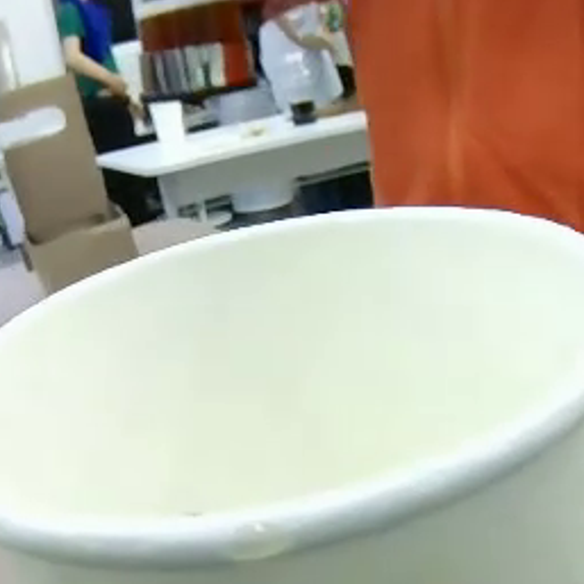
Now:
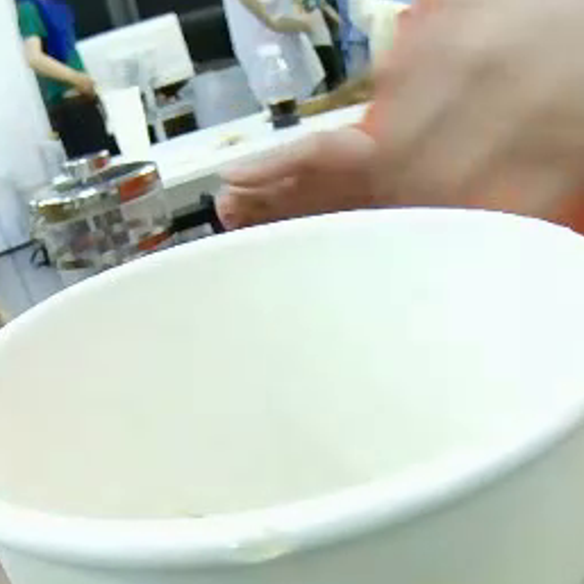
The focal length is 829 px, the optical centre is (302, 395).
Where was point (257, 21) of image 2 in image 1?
[284, 35]
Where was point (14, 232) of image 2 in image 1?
hidden
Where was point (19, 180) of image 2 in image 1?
hidden
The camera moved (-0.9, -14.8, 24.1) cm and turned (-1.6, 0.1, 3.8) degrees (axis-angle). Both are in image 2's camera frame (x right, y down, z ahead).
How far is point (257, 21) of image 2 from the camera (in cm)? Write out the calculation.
Same point in image 1: (284, 35)
Lens distortion: too large to triangulate
Depth ≈ 275.6 cm
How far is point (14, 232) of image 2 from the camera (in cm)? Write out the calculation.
Same point in image 1: hidden, so can't triangulate
Depth ≈ 579.2 cm
